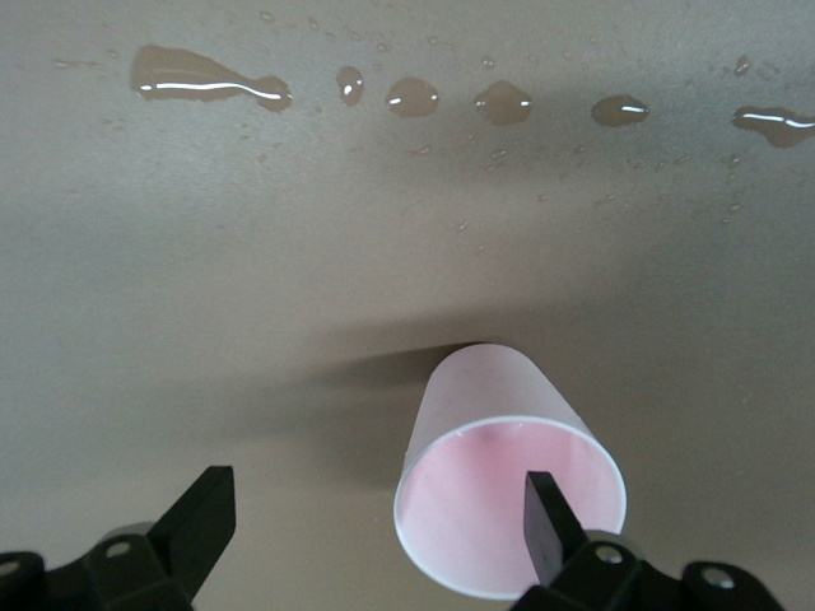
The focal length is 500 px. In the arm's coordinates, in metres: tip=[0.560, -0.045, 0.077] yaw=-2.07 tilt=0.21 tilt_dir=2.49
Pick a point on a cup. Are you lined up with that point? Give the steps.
Cup: pixel (493, 420)
Where the gripper would land: (395, 387)
Offset right in the image ~ 0.037 m
Offset up in the image ~ 0.029 m (measured in the arm's xy plane; from this camera angle, the point appears below the landing spot)
Image right, in the arm's axes = (cos(yaw), sin(yaw)) = (cos(-2.07), sin(-2.07)) = (-0.479, -0.878)
Image up, in the arm's axes = (-sin(yaw), cos(yaw)) = (0.878, -0.479)
Move = offset right * image right + offset up * image up = 0.037 * (-0.479, -0.878) + 0.029 * (0.878, -0.479) = (0.008, -0.046) m
Goal = tip + move = (0.560, -0.045) + (0.008, -0.046) = (0.568, -0.091) m
Distance to move = sqrt(0.008**2 + (-0.046)**2) = 0.047 m
Lined up (within 0.02 m)? 0.047 >= 0.02, so no
